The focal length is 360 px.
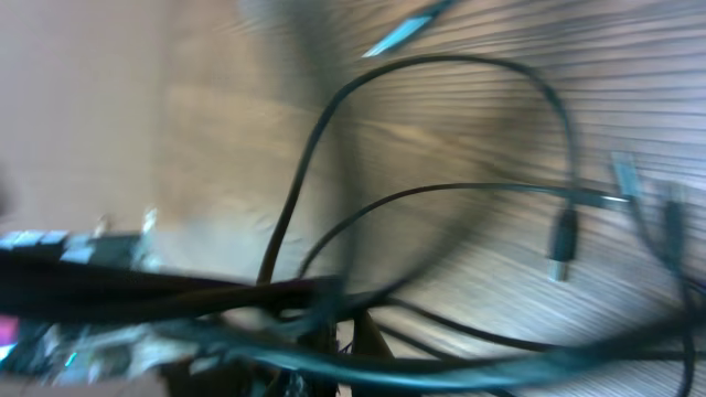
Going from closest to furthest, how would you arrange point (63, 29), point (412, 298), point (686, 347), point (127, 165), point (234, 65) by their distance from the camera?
1. point (686, 347)
2. point (412, 298)
3. point (234, 65)
4. point (63, 29)
5. point (127, 165)

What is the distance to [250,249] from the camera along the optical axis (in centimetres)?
55.5

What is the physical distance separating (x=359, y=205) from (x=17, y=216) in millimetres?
786

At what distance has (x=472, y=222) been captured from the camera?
302 mm

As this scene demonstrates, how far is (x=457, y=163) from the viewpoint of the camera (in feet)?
1.029

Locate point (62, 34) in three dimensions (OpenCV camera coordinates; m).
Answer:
(-0.575, -0.324, 0.709)

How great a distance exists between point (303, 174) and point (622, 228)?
33.7 cm

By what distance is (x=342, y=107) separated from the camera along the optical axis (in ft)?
1.371

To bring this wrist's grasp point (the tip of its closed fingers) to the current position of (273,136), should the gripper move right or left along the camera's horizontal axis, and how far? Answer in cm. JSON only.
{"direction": "left", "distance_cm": 11.2}

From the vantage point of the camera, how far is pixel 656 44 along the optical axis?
22.0 cm

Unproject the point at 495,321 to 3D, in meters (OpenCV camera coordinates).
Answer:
(0.117, 0.100, 0.285)

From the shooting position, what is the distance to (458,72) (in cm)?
31.5

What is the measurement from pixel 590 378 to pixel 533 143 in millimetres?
167

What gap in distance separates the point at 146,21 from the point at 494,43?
812mm

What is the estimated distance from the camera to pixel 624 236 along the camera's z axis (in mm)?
229

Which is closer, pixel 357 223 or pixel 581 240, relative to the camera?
pixel 581 240

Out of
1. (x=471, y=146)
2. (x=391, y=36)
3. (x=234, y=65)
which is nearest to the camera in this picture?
(x=471, y=146)

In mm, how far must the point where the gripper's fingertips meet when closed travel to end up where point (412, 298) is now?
262

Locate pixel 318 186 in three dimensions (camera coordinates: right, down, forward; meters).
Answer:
(-0.039, -0.012, 0.445)

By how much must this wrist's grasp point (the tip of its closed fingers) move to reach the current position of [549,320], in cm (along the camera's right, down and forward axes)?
(14.5, 5.5, 16.3)

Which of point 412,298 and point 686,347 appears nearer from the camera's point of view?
point 686,347

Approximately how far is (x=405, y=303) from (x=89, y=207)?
817 millimetres

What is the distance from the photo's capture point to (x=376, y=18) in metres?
0.386

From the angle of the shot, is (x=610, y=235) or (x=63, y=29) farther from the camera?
(x=63, y=29)

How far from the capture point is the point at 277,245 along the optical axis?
1.627 feet

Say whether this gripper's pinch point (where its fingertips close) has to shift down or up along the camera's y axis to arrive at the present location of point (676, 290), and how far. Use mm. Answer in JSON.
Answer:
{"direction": "down", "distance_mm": 21}

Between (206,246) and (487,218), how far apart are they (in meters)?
0.540
